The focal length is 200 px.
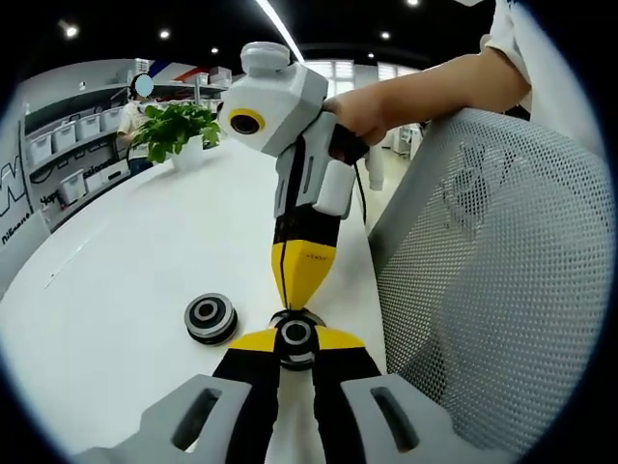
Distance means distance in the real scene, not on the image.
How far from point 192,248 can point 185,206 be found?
0.557 feet

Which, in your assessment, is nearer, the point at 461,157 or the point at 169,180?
the point at 461,157

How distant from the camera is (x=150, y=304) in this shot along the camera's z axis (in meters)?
0.16

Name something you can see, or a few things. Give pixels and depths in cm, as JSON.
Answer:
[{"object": "small metal wheel", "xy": [296, 332], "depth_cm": 12.4}]

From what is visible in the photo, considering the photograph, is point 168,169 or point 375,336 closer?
point 375,336

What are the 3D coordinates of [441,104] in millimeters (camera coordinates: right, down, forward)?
(147, -138, 146)

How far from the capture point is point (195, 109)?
0.60 metres

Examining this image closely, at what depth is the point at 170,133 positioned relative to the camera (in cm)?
56.2

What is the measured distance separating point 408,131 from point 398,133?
0.40 metres

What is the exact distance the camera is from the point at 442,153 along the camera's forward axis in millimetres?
165

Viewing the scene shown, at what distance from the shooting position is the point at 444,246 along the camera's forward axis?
5.65 inches

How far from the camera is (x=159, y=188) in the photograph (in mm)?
507

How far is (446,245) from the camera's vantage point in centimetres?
14.2

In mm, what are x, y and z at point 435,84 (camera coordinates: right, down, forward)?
(137, -157, 135)

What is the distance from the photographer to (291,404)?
0.310 feet

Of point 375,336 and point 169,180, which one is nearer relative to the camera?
point 375,336

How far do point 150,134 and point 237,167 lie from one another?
1.292ft

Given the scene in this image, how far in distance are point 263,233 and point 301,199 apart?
0.479 ft
